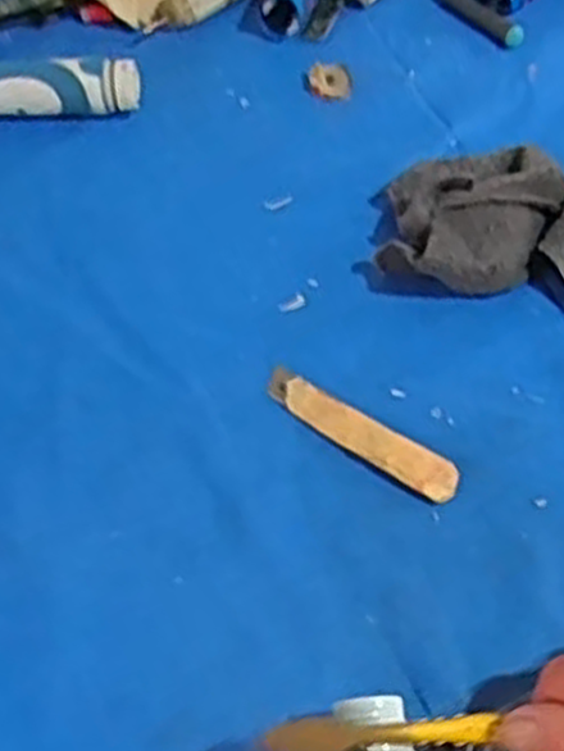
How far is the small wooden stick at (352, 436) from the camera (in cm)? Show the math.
Endpoints: (269, 383), (457, 492)
Physical span: about 10.5 cm
Apparent span = sqrt((457 - 269)^2 + (492 - 383)^2) = 217 px
Focal length: about 1010 px
Depth = focal length * physical span / apparent span = 1010 * 10.5 / 217 = 48.9 cm
